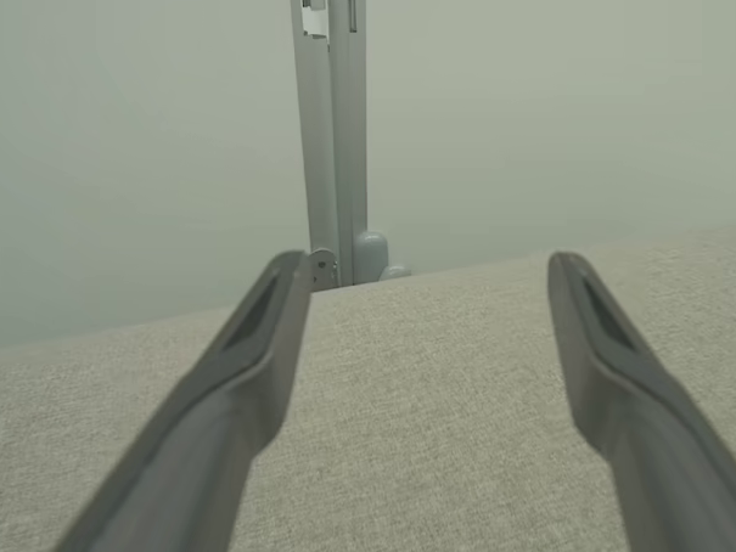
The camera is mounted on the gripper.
[request] Looking at this photo, what's the depth of the grey frame post @ x=316, y=54?
[reply] around 22.4 inches
[request] Estimate the camera's range to the surface at x=646, y=83.
[reply] around 27.0 inches
[request] From the camera's point of view, is the surface at x=246, y=72 more than 40 inches away? Return a boolean.
[reply] false
[request] For this image, is the camera closer to the surface at x=20, y=217 or not, when compared with the surface at x=728, y=35? Return a boolean.
[reply] true
[request] does the camera sit more than 54 inches from the surface at x=624, y=35
Return a boolean.
[reply] false
[request] The surface at x=156, y=33 vs the surface at x=376, y=375, which is nearer the lens?
[reply] the surface at x=376, y=375
[request] dist the grey frame post @ x=316, y=54 to the surface at x=624, y=35?
[reply] around 14.0 inches
